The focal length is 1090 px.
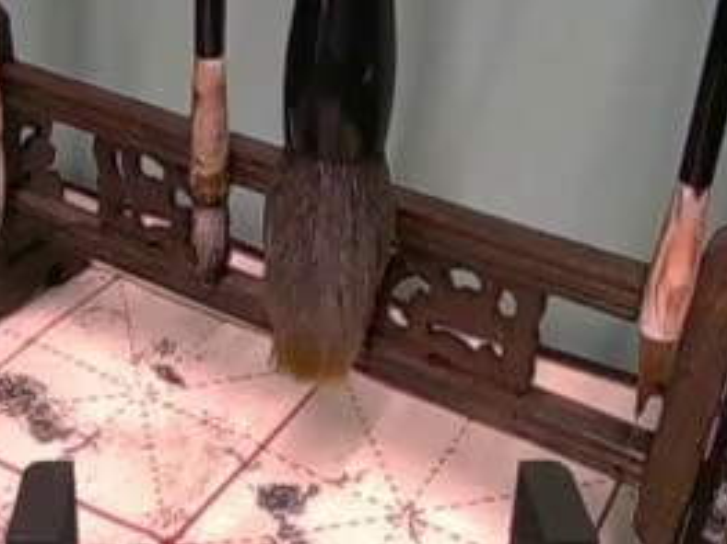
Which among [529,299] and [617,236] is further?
[617,236]

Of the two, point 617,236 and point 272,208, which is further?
point 617,236

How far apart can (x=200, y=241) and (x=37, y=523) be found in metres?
0.167

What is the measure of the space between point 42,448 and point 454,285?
0.148 m

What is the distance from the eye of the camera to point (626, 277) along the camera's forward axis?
0.256m

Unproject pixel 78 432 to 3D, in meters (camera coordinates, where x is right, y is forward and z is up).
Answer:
(-0.092, 0.352, -0.052)

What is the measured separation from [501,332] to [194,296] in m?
0.096

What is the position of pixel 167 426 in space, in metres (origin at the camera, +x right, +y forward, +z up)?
(-0.065, 0.358, -0.050)

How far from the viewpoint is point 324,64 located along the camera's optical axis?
0.240m

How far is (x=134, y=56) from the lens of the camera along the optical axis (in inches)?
17.36

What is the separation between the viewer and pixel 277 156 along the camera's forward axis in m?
0.293

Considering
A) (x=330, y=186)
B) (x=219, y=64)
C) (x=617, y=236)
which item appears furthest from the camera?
(x=617, y=236)

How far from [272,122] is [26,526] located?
0.965 ft

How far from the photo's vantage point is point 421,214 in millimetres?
275

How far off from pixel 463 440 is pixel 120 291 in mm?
144

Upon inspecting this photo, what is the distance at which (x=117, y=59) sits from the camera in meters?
0.445

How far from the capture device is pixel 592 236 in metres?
0.394

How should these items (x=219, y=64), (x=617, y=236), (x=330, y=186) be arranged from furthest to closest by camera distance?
(x=617, y=236), (x=219, y=64), (x=330, y=186)

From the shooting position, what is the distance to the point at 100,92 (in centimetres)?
31.9

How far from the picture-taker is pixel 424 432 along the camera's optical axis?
366 millimetres

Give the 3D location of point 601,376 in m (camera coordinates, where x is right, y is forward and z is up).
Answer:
(0.080, 0.387, -0.035)

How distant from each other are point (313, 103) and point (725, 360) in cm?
10.6

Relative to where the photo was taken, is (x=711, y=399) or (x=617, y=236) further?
(x=617, y=236)
